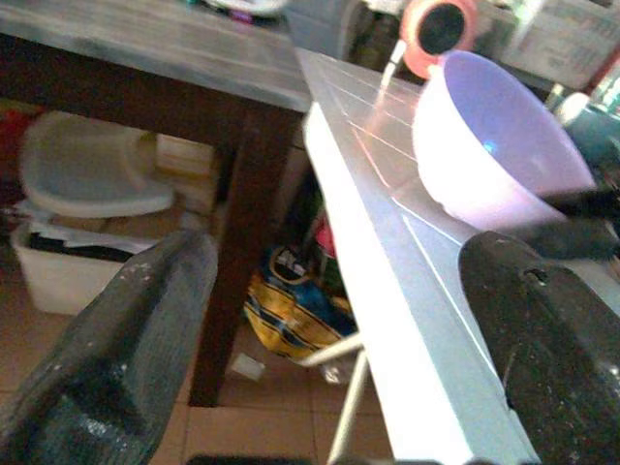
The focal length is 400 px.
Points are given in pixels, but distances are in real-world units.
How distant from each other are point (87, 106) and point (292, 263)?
573mm

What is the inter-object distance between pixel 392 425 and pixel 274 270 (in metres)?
0.747

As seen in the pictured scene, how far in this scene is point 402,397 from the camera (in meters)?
0.171

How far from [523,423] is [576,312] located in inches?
0.98

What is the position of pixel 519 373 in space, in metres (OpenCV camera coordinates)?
(0.039, 0.027, 0.075)

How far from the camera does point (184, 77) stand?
0.410 metres

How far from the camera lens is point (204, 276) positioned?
0.306 feet

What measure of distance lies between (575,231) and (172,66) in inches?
15.14

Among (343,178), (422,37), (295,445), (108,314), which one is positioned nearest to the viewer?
(108,314)

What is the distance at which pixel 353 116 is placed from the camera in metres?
0.436

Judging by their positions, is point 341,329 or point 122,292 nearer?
point 122,292

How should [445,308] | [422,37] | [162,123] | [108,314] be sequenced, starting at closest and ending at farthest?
[108,314] < [445,308] < [162,123] < [422,37]

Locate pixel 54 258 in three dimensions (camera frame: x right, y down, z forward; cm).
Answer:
(-53.2, 4.8, 79.6)

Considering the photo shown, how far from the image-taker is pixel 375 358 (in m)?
0.198

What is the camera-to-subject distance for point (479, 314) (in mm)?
92

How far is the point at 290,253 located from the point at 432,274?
0.739 m

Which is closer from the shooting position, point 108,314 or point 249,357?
point 108,314

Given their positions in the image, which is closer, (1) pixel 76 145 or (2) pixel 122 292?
(2) pixel 122 292

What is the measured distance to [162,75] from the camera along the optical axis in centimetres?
40.7

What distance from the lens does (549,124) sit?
1.014 feet

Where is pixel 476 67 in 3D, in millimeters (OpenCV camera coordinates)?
(119, -124, 289)

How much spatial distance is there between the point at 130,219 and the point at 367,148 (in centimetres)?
65.3

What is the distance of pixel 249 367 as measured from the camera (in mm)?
923
